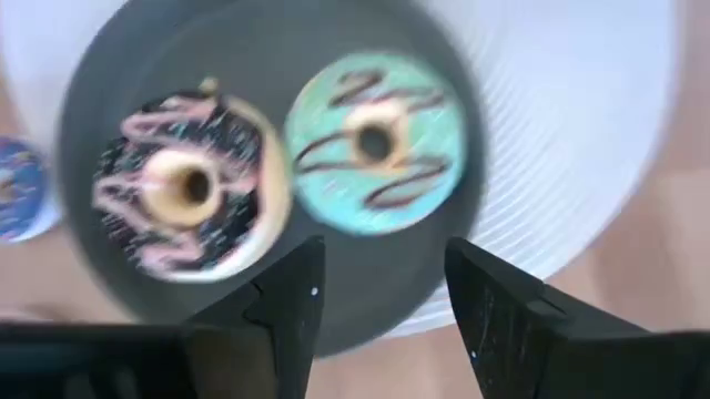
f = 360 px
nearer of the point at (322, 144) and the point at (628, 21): the point at (322, 144)
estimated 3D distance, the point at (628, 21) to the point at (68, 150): 12 inches
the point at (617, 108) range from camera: 8 inches
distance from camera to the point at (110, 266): 6 inches
